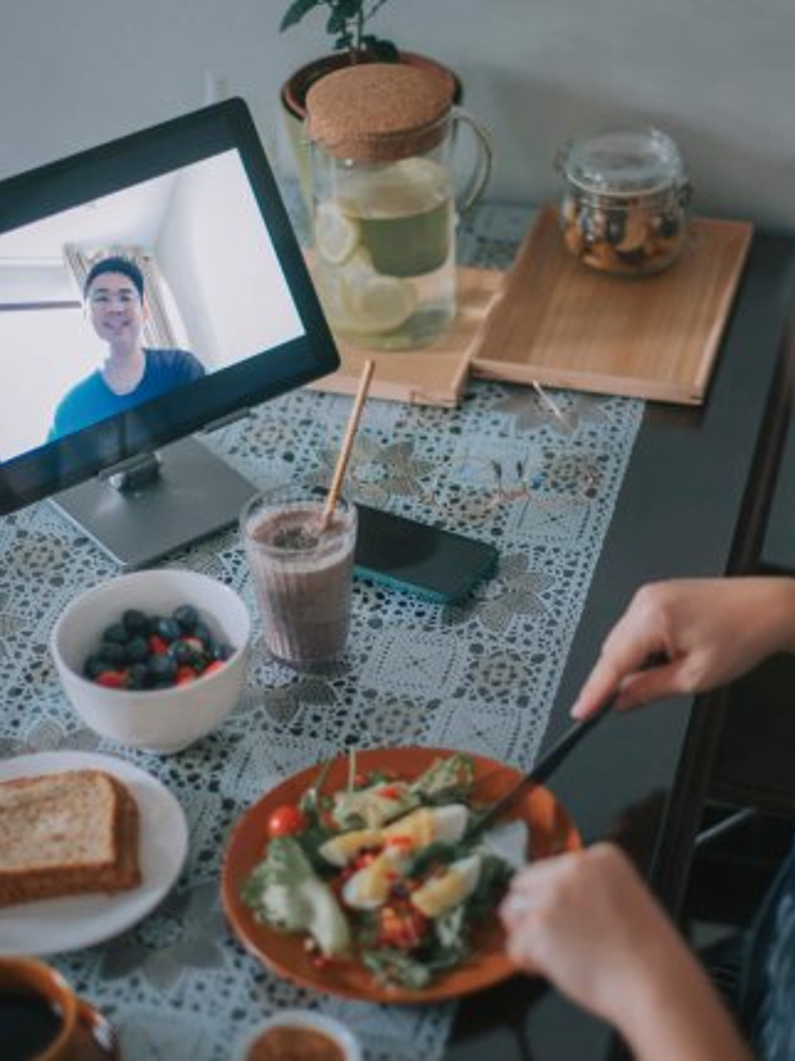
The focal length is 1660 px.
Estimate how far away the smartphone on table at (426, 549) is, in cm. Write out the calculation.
Edges: (356, 531), (495, 574)
True size ≈ 12.3 cm
Size in pixels = √((495 - 356)² + (574 - 531)²) = 145 px
Distance from the camera = focal length × true size / size in pixels = 1660 × 12.3 / 145 = 140.8 cm
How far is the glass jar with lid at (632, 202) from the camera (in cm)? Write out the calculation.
Edges: (623, 129), (623, 276)
True size ≈ 14.9 cm
Size in pixels = 276 - 129 = 147 px
Distance from the camera = focal length × true size / size in pixels = 1660 × 14.9 / 147 = 168.3 cm
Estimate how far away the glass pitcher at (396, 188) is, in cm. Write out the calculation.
Edges: (387, 61), (402, 350)
True size ≈ 27.6 cm
Size in pixels = √((402 - 387)² + (350 - 61)²) = 289 px
Distance from the camera = focal length × true size / size in pixels = 1660 × 27.6 / 289 = 158.5 cm
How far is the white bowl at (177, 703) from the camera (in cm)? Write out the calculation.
Edges: (49, 650), (249, 650)
True size ≈ 14.9 cm
Size in pixels = 249 - 49 = 200 px
Distance from the camera = focal length × true size / size in pixels = 1660 × 14.9 / 200 = 123.7 cm
